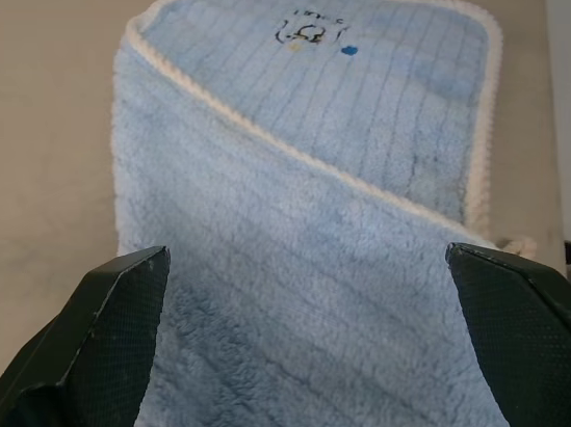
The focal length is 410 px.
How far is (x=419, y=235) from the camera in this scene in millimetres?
148

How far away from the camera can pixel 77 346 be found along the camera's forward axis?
0.193 ft

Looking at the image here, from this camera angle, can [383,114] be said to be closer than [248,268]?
No

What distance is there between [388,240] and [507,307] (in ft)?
0.225

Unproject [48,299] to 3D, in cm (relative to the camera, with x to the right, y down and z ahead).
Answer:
(-8.1, 3.0, 13.5)

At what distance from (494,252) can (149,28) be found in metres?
0.230

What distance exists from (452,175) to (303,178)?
0.071 metres

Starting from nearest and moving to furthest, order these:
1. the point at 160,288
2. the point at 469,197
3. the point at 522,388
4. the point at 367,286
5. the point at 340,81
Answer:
the point at 522,388 → the point at 160,288 → the point at 367,286 → the point at 469,197 → the point at 340,81

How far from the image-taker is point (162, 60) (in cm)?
21.7

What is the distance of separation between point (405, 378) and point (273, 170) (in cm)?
8.9

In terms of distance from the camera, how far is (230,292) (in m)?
0.129

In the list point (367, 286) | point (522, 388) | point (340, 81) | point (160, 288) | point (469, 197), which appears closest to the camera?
point (522, 388)

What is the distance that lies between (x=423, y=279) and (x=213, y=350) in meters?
0.071

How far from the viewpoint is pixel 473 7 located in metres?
0.298

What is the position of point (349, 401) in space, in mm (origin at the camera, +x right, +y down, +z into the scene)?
(18, 52, 112)

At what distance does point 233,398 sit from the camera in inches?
4.35

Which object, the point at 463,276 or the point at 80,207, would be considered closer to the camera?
the point at 463,276

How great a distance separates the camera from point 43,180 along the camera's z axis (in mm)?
171

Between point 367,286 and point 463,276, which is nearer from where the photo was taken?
point 463,276

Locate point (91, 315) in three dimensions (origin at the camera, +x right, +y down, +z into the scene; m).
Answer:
(-0.031, 0.016, 0.064)

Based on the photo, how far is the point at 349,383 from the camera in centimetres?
11.5

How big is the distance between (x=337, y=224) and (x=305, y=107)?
79 mm

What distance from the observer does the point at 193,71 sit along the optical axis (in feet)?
0.709
